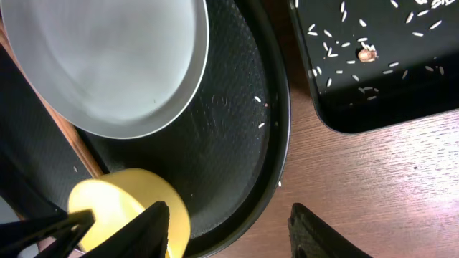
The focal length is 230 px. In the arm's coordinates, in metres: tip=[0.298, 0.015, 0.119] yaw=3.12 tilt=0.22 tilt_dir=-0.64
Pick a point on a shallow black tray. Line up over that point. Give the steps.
Shallow black tray: at (419, 96)
Spot straight below the gripper: (252, 126)
Offset right in the image ≈ 0.123 m
Offset up in the image ≈ 0.034 m
Image right, in the arm's axes = (cos(yaw), sin(yaw)) = (cos(3.12), sin(3.12)) = (-1.000, 0.022)
Image up, in the arm's axes = (-sin(yaw), cos(yaw)) = (-0.022, -1.000)
Move = offset right × image right + offset up × image up = 0.123 × (-1.000, 0.022) + 0.034 × (-0.022, -1.000) = (-0.124, -0.031) m
New position = tip + move = (0.298, 0.015) + (-0.124, -0.031) = (0.174, -0.016) m
Length of the move = √((-0.124)² + (-0.031)²) = 0.128 m
Lined up already (within 0.02 m)? 0.128 ≥ 0.02, so no
